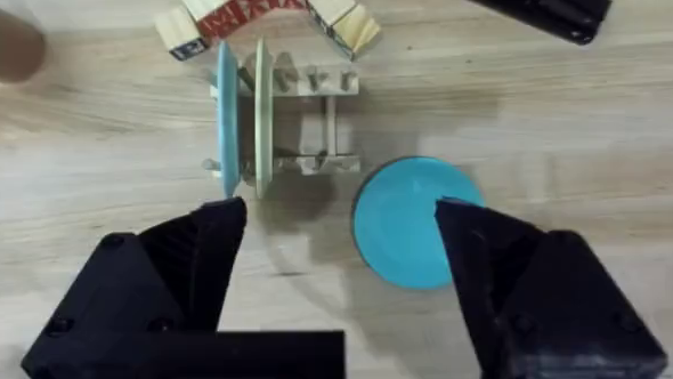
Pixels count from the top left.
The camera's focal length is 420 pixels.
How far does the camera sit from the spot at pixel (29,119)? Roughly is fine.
~37 cm
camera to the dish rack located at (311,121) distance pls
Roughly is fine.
~37 cm
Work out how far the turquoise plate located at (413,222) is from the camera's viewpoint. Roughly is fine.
~37 cm
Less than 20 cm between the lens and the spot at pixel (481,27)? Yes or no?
no
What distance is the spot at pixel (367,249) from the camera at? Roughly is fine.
~37 cm
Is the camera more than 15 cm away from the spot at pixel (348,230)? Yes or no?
yes
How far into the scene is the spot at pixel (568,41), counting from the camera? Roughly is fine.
~37 cm
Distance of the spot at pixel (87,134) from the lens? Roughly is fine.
~37 cm
